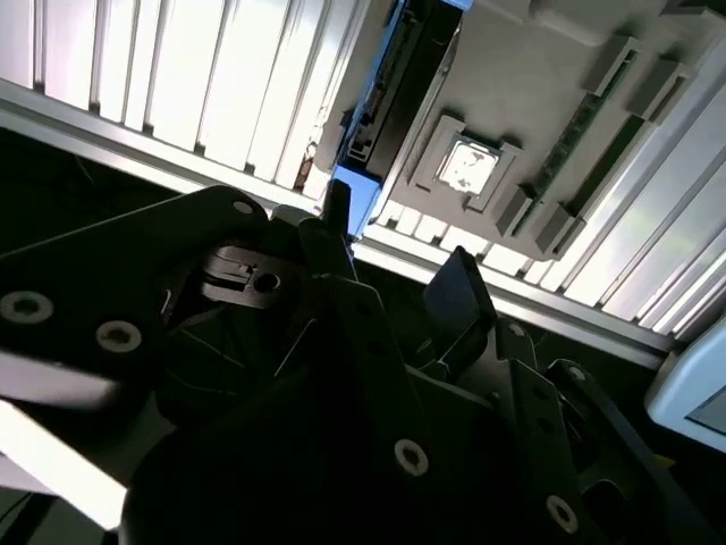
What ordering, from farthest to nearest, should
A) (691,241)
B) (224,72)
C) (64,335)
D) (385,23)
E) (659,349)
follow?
(659,349) > (691,241) > (224,72) > (385,23) > (64,335)

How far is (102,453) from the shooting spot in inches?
2.42

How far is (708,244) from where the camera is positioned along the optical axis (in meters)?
0.359

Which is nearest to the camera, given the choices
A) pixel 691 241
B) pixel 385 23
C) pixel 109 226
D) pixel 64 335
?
pixel 64 335

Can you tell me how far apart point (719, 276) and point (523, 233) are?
7.04 inches

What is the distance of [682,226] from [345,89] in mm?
284

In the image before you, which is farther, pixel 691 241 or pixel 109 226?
pixel 691 241

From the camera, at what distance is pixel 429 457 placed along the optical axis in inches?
2.62

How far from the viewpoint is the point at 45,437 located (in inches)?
2.41

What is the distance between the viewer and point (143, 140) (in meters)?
0.338

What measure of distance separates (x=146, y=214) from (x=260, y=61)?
0.256 m

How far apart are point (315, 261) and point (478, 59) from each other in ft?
0.812

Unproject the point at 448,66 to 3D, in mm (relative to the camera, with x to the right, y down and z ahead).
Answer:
(33, -76, 167)

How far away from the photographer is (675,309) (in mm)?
392

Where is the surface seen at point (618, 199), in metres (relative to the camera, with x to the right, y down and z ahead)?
(0.199, -0.055, 0.344)

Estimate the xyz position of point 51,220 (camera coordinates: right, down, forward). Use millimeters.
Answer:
(-909, -145, 1301)

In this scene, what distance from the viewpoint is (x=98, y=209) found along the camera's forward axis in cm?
127.7

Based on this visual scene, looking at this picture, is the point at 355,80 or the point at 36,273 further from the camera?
the point at 355,80

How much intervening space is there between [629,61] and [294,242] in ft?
0.863

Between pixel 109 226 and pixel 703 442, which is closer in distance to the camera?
pixel 109 226

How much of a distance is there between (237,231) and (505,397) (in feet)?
0.222

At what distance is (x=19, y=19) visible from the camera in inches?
11.82

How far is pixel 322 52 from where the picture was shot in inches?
11.91
